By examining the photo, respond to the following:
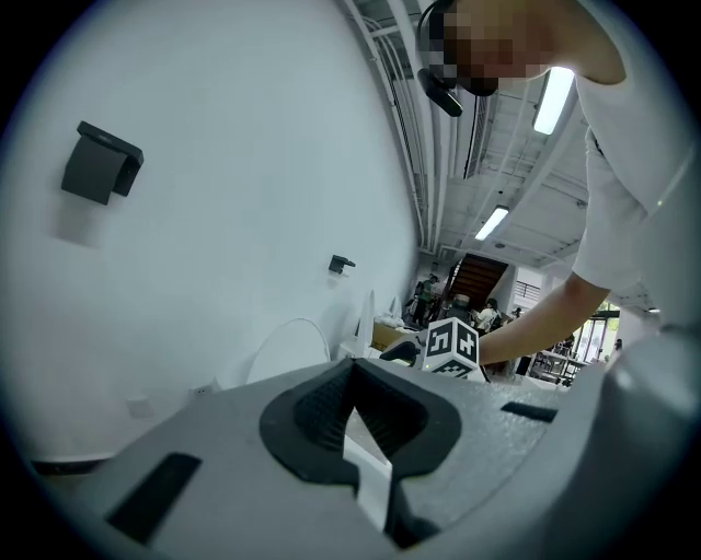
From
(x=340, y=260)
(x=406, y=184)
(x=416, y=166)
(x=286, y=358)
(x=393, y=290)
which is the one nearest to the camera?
(x=286, y=358)

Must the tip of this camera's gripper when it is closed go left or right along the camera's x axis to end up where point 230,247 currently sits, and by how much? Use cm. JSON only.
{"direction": "left", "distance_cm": 42.2}

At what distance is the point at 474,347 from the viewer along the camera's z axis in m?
0.216

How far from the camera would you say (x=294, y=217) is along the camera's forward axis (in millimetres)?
703

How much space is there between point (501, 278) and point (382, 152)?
17.225 ft

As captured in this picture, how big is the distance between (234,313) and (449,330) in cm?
69.3

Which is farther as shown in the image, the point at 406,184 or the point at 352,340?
the point at 406,184

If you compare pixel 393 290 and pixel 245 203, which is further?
pixel 393 290

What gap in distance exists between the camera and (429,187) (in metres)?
2.017

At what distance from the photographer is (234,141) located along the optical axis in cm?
37.3

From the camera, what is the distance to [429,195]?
7.165 feet

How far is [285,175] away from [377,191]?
99.5 cm

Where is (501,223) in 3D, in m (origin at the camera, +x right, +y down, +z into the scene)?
(2.748, -1.009, 2.330)

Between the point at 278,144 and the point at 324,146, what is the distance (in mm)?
292

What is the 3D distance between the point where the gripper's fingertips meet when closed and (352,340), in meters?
1.357

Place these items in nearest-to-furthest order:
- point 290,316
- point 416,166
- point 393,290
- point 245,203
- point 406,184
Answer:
point 245,203, point 290,316, point 416,166, point 406,184, point 393,290

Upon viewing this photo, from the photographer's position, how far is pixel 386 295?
262.3cm

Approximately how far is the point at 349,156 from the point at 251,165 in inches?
26.59

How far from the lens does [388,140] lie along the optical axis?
129.0 centimetres

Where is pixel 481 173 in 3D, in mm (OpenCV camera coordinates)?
(1836, -1487, 1732)

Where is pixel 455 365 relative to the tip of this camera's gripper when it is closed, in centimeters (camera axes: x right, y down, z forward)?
(14.4, 7.4, 9.2)

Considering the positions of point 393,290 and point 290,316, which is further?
point 393,290

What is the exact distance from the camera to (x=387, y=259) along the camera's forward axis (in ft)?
7.037

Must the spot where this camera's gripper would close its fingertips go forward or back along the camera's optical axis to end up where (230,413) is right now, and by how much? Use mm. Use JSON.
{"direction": "back", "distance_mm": 65}

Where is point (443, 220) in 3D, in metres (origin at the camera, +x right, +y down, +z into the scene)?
(2.093, -1.327, 3.367)

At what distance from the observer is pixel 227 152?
14.60 inches

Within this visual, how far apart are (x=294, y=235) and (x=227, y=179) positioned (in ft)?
1.211
